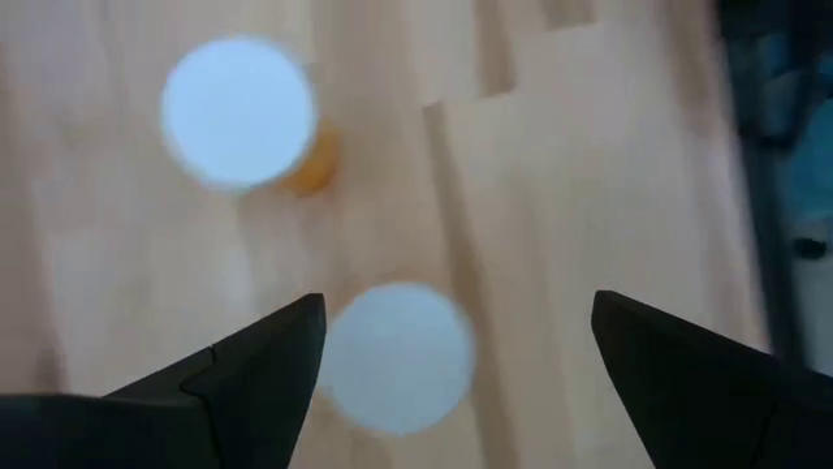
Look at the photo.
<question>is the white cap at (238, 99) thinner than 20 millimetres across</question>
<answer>no</answer>
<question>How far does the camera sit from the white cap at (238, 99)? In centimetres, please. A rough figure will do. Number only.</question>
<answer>13</answer>
